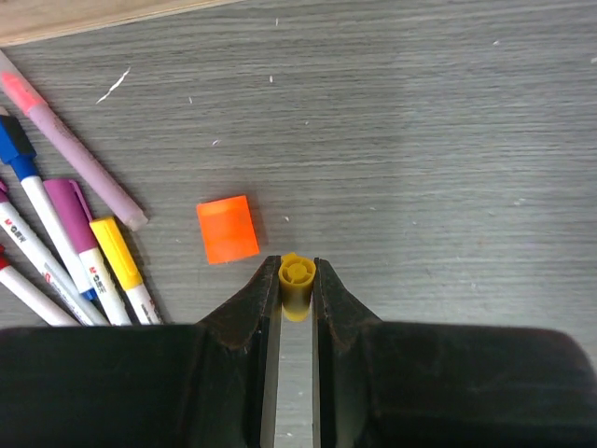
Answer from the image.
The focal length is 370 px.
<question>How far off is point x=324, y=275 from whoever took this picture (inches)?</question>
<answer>About 4.7 in.</answer>
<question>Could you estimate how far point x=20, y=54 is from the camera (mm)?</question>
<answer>About 190 mm.</answer>
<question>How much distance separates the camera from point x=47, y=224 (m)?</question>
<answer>About 0.195 m.</answer>
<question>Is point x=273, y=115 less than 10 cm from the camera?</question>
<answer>No.</answer>
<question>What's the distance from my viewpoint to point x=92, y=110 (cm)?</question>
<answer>About 19.2 cm.</answer>
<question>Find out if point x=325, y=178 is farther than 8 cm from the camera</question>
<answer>Yes.</answer>
